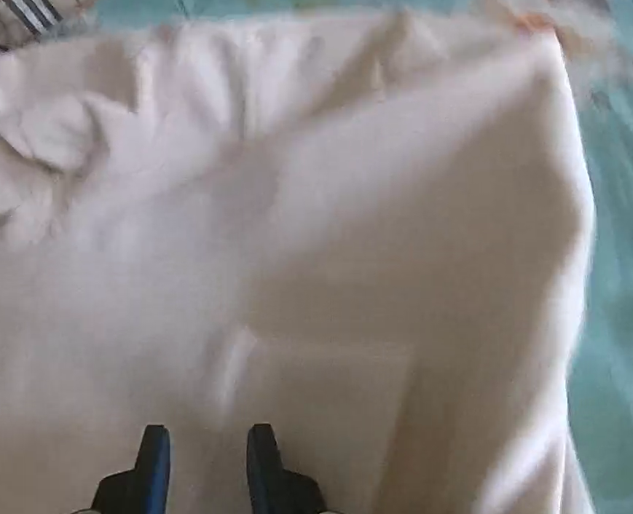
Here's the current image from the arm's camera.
Please report the distance between the lens and the spot at 333,103.
1) 193 mm 2) 98 mm
1
I want to know how far the spot at 178,183 is from the camera.
1) 1388 mm 2) 207 mm 3) 736 mm 4) 390 mm
2
the depth at the spot at 521,394?
1) 49 mm 2) 95 mm 3) 25 mm 4) 183 mm
2
